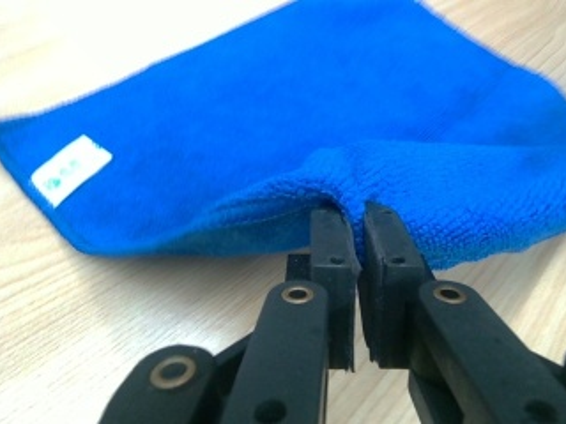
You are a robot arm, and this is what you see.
If you stretched a string from the spot at pixel 107,311 straight to the spot at pixel 321,223, how long would it be?
A. 11.8 centimetres
B. 24.9 centimetres
A
Which is nearer to us in this shot, the spot at pixel 328,251 or the spot at pixel 220,241?
A. the spot at pixel 328,251
B. the spot at pixel 220,241
A
How far does the camera sit from the spot at pixel 554,331?
A. 18.2 centimetres
B. 36.6 centimetres
A
If I'm looking through this camera, how far away is the spot at pixel 391,131?
A. 66.8 centimetres
B. 23.1 centimetres
C. 32.9 centimetres
D. 46.8 centimetres
B
Could you estimate how far the spot at pixel 321,223 is from the camera?
A. 45.0 centimetres
B. 9.8 centimetres
C. 96.4 centimetres
D. 21.0 centimetres
B
please estimate depth for the spot at pixel 107,311
A. 16.9 centimetres
B. 173.0 centimetres
C. 36.7 centimetres
D. 79.7 centimetres
A
What distance is the spot at pixel 444,257 from the camera at?
A. 8.1 centimetres
B. 20.6 centimetres
C. 12.9 centimetres
C
